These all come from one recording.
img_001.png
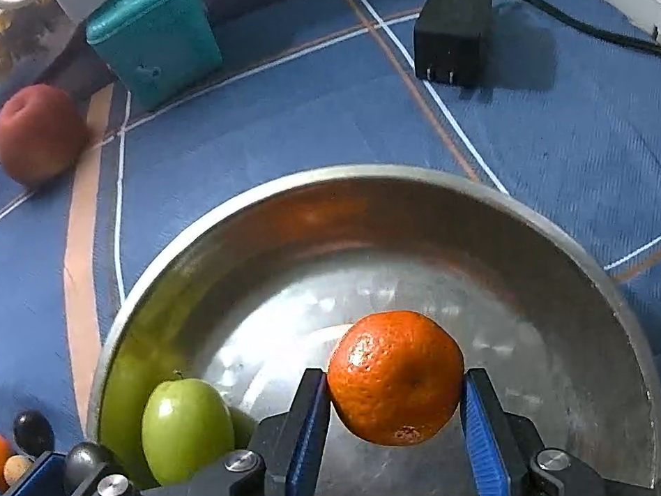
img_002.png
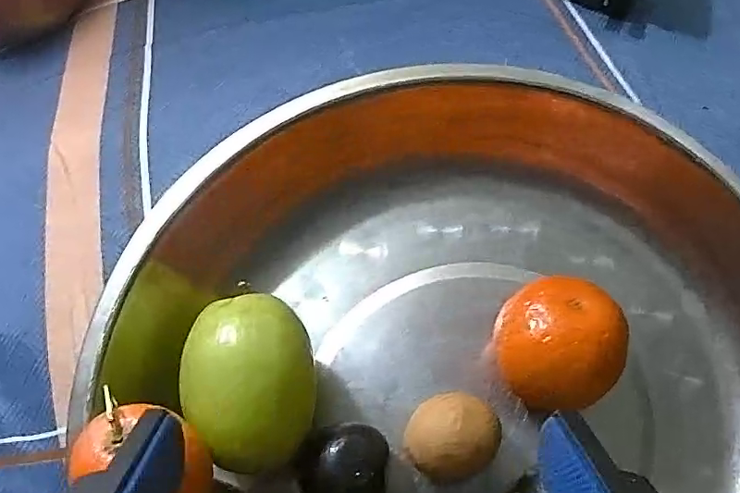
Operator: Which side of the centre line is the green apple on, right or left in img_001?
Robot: Left
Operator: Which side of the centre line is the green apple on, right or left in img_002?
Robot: Left
